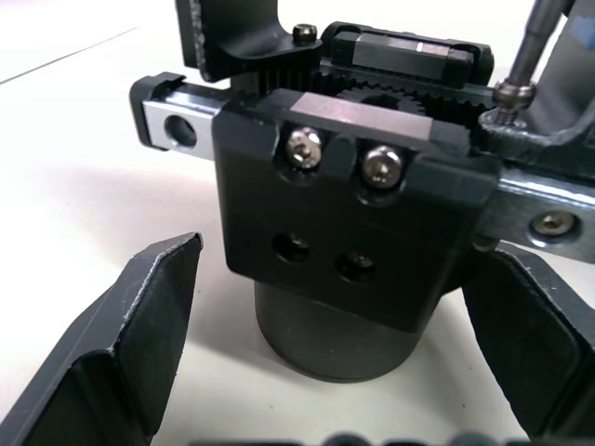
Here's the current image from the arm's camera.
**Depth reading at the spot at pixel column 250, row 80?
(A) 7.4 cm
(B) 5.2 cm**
A

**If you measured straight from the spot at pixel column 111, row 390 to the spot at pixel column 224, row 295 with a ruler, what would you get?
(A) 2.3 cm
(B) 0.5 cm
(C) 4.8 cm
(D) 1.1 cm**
C

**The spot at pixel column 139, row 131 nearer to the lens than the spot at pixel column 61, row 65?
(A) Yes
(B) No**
A

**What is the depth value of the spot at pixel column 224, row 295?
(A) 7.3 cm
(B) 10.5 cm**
B

